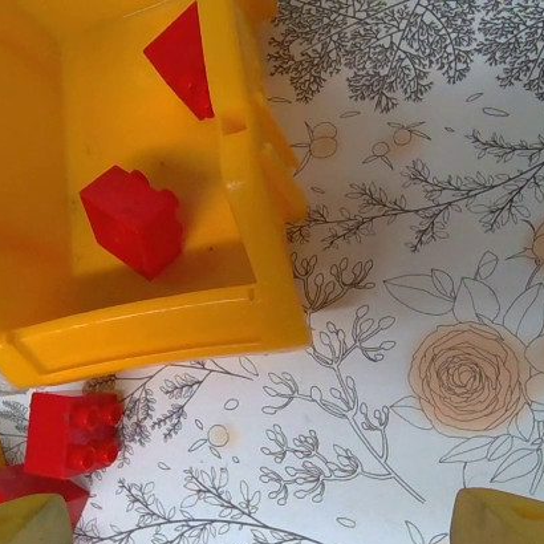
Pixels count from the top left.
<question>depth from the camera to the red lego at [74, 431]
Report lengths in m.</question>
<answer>It's roughly 0.199 m from the lens.</answer>
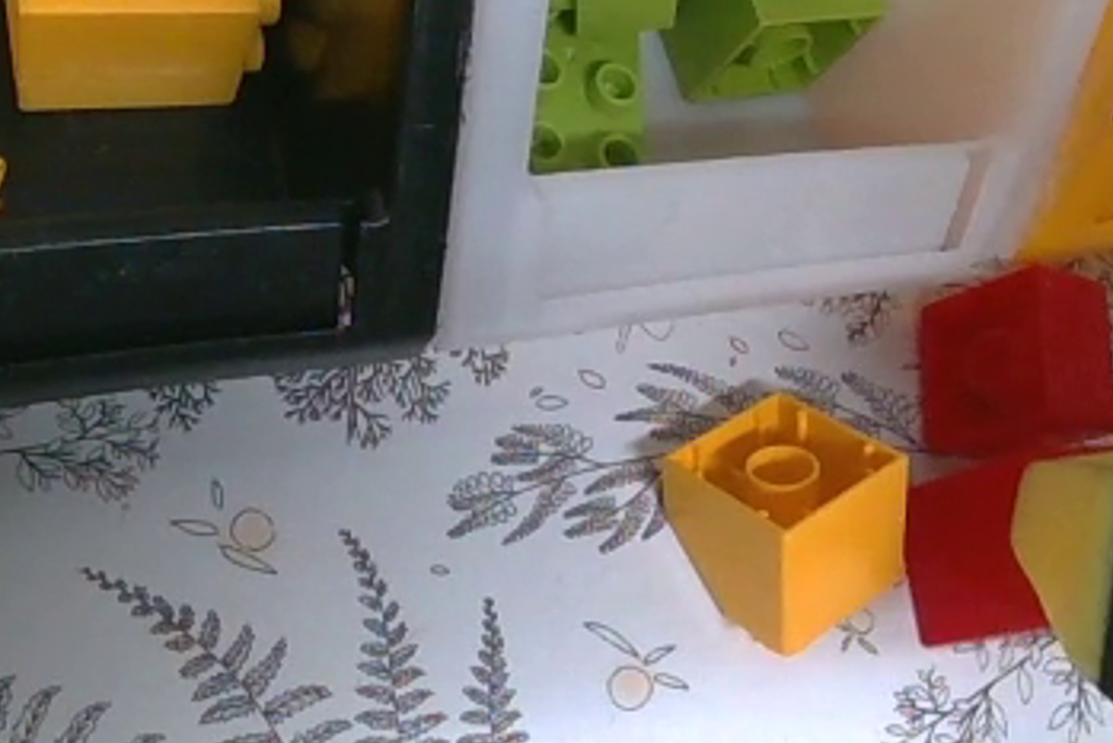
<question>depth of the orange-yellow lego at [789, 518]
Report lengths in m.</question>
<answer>It's roughly 0.224 m from the lens.</answer>
